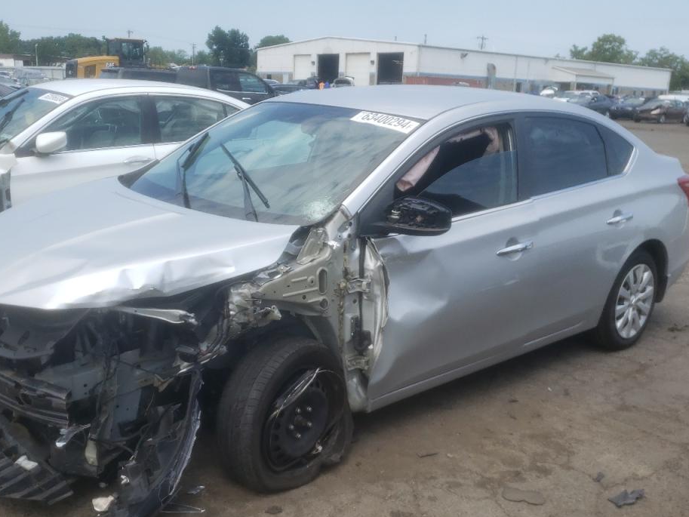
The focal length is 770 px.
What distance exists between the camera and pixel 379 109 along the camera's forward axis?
416cm

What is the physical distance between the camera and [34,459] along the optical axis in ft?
10.3

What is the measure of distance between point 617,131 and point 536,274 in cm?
151

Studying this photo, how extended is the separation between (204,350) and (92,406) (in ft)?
1.55

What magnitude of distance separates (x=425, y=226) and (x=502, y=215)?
2.69ft

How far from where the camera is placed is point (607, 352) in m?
5.31

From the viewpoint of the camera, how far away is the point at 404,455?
12.6ft

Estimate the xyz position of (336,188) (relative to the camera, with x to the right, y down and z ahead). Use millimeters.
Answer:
(-36, -332, 3662)

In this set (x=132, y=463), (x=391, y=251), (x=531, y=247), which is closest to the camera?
(x=132, y=463)

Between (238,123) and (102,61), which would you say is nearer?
(238,123)

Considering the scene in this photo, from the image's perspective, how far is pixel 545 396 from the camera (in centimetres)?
463

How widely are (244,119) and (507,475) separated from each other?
2.49m

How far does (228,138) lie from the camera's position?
14.5 feet

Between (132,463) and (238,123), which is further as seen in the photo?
(238,123)

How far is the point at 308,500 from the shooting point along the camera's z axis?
11.2 ft

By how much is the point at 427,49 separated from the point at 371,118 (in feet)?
140

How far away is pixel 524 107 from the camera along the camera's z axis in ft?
14.7

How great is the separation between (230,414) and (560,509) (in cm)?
154

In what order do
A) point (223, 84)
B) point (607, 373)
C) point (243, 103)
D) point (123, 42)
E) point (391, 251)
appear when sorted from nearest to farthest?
point (391, 251) < point (607, 373) < point (243, 103) < point (223, 84) < point (123, 42)

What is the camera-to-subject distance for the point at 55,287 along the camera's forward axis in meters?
2.93

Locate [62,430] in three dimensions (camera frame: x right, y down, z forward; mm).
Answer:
(-1061, 647, 2880)

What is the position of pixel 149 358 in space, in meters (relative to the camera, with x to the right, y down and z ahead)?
(-0.79, 0.41, 3.11)
